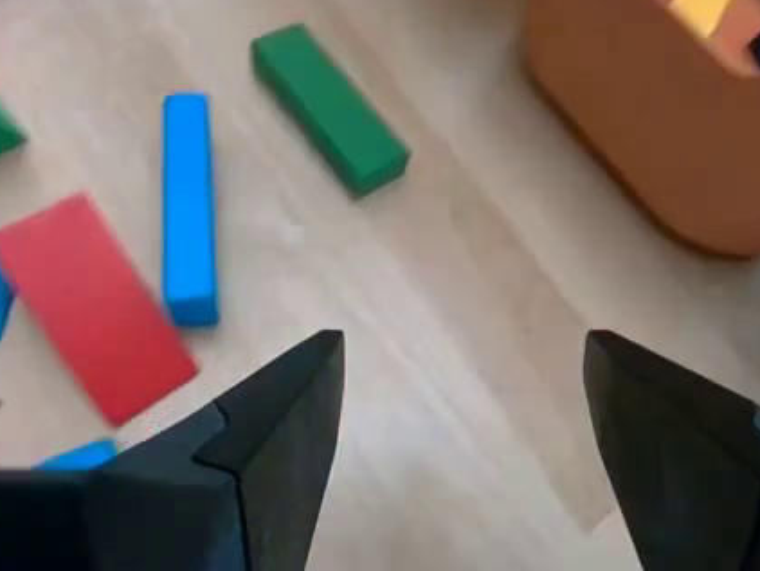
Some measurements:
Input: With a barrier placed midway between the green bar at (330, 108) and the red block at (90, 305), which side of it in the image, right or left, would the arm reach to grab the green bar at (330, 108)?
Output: right
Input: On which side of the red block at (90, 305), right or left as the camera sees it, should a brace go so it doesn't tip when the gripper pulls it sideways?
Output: right
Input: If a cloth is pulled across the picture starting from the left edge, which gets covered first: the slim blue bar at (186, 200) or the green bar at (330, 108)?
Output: the slim blue bar
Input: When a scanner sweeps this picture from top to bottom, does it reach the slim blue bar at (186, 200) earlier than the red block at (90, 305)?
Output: yes
